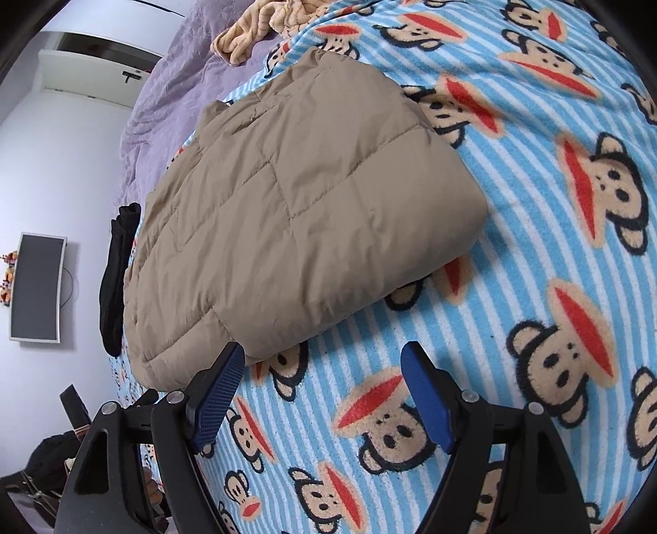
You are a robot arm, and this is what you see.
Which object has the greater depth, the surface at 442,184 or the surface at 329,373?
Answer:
The surface at 329,373
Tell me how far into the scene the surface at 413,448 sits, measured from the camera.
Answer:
Roughly 13.6cm
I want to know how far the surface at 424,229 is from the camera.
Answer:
Roughly 10.0cm
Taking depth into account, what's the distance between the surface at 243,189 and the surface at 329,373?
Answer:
Roughly 14.6cm
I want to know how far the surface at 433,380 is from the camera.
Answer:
Roughly 8.2cm
